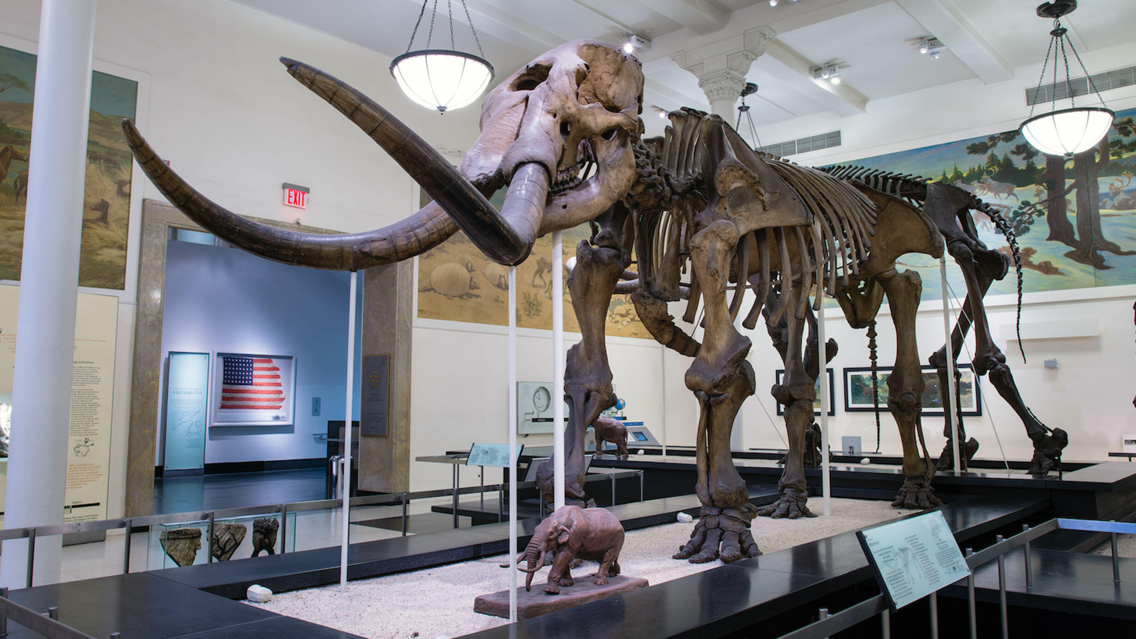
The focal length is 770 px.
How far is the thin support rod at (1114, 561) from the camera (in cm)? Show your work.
Edge pixels: (1113, 532), (1116, 583)
True size: about 24.6 cm
Size in the image = sqrt((1116 - 1113)^2 + (583 - 532)^2) = 51 px
Distance = focal length * true size / size in the image = 770 * 24.6 / 51 = 371.4 cm
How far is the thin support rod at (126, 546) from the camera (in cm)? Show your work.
Edge pixels: (128, 520), (126, 573)
True size: about 25.5 cm
Size in the image = sqrt((128 - 126)^2 + (573 - 520)^2) = 53 px
Distance = focal length * true size / size in the image = 770 * 25.5 / 53 = 370.5 cm
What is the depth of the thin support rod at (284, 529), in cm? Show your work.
Edge pixels: (283, 504), (283, 553)
True size: about 26.2 cm
Size in the image = 553 - 504 = 49 px
Distance = focal length * true size / size in the image = 770 * 26.2 / 49 = 411.7 cm
